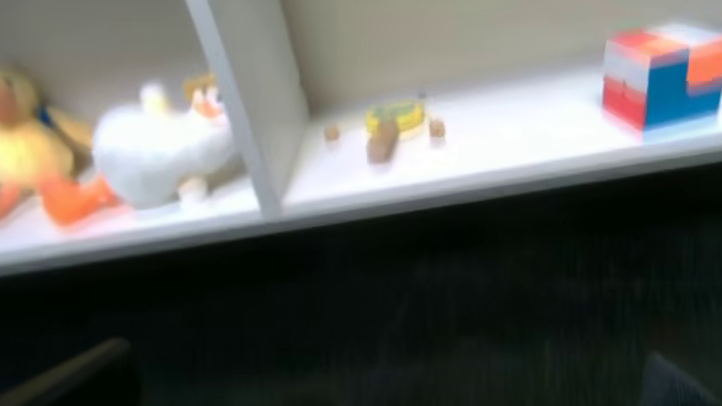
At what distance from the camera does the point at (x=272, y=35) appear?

That's 381 mm.

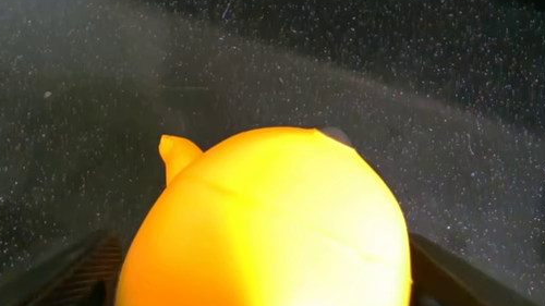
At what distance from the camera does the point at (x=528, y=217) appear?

That's 209 mm.

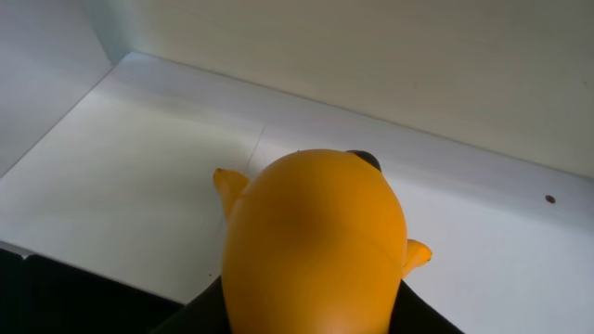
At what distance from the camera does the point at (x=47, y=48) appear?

That's 223 mm.

